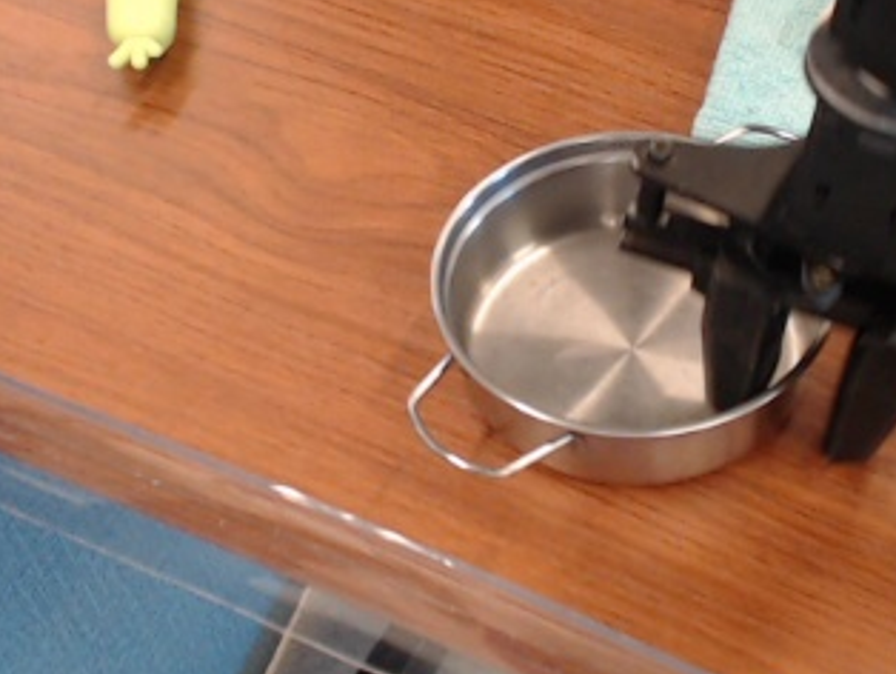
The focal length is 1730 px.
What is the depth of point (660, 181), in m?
0.379
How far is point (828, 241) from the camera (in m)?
0.366
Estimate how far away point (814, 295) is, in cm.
38.7
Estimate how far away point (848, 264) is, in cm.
36.5
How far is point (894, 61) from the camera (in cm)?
33.0
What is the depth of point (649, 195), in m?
0.389
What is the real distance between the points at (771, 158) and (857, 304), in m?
0.037
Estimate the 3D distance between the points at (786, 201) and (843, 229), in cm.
1.3
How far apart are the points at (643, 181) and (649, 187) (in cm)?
0.2
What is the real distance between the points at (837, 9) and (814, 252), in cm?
5.7
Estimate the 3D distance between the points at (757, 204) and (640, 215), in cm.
3.1
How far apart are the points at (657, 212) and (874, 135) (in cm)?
7.4
